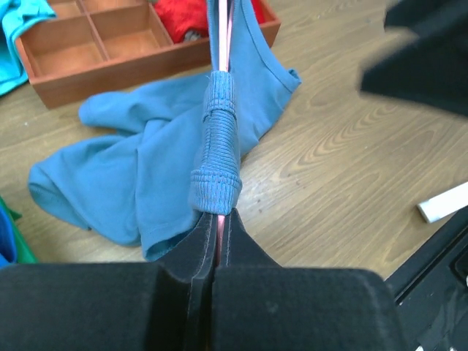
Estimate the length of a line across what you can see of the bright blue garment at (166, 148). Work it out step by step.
True size ≈ 32.2 cm
Edge pixels: (62, 219), (285, 69)
Size in pixels = √((285 − 62)² + (219 − 69)²) = 269 px
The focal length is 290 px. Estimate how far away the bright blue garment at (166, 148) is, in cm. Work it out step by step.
Depth = focal length × true size ÷ size in pixels = 290 × 32.2 ÷ 269 = 34.7 cm
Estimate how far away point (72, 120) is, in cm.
36.1
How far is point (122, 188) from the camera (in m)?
0.33
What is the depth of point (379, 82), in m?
0.12
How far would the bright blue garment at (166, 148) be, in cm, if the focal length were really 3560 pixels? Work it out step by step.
Depth = focal length × true size ÷ size in pixels = 3560 × 32.2 ÷ 269 = 426.1 cm
